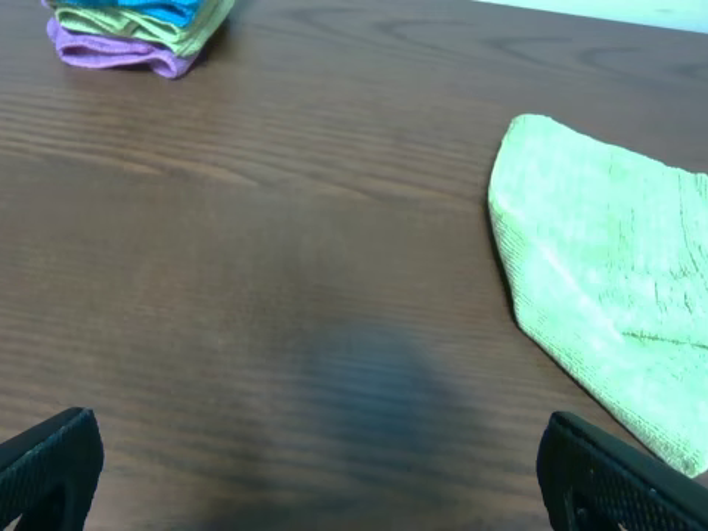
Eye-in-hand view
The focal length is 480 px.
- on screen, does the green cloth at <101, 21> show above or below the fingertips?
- In the photo, the green cloth at <101, 21> is above the fingertips.
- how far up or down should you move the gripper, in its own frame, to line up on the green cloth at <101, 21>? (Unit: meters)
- For the arm to point straight at the green cloth at <101, 21>, its up/down shift in the tool frame is 0.080 meters up.
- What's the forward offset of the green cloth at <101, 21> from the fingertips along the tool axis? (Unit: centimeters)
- Something like 31.2 centimeters.
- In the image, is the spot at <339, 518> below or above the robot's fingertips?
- In the image, the spot at <339, 518> is below the robot's fingertips.
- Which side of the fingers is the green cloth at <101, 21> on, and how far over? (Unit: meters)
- Roughly 0.155 meters left for the green cloth at <101, 21>.
